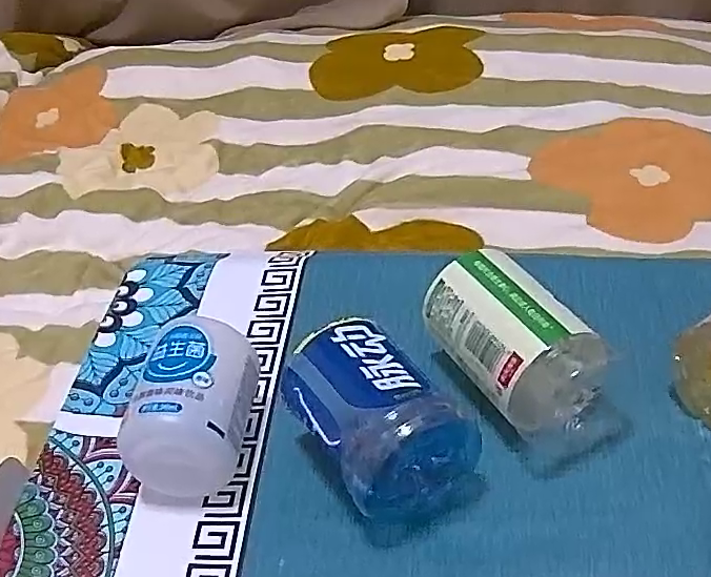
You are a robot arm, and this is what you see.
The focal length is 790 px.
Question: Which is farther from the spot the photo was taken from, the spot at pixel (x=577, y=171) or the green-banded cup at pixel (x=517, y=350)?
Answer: spot at pixel (x=577, y=171)

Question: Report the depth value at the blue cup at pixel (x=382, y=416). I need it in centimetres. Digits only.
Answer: 33.3

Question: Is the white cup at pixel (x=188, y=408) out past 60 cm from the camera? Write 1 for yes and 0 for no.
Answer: 0

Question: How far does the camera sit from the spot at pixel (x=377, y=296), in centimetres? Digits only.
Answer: 49.5

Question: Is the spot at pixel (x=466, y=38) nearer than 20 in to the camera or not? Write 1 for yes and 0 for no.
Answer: 0

